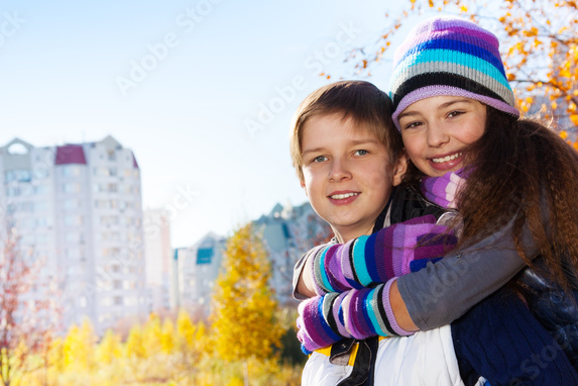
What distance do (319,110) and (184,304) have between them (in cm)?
6919

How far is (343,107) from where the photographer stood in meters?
2.22

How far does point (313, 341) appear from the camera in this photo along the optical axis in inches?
80.4

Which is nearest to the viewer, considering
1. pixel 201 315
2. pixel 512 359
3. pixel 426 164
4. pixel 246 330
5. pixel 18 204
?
pixel 512 359

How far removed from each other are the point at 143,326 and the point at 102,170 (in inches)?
1028

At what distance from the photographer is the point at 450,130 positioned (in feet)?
7.05

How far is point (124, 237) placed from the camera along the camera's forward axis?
7150 centimetres

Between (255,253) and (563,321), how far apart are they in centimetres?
2011

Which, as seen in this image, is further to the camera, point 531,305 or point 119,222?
point 119,222

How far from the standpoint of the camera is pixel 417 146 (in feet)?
7.17

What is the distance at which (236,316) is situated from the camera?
68.1 ft

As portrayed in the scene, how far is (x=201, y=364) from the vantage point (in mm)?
32384

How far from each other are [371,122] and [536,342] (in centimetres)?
84

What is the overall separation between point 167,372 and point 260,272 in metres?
17.3

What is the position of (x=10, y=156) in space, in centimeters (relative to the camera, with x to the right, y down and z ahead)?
(-2807, -375, 6836)

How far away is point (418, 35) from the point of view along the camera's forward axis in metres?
2.34

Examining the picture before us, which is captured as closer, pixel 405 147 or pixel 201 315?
pixel 405 147

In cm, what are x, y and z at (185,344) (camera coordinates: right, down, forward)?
(-524, 760, 3428)

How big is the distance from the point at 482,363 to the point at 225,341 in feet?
64.5

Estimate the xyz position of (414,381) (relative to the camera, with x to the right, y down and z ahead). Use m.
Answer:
(0.33, 0.49, 1.82)

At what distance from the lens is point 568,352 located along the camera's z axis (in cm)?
183

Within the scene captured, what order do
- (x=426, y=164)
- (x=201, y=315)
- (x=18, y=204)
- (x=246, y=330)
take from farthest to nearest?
(x=18, y=204) > (x=201, y=315) > (x=246, y=330) > (x=426, y=164)
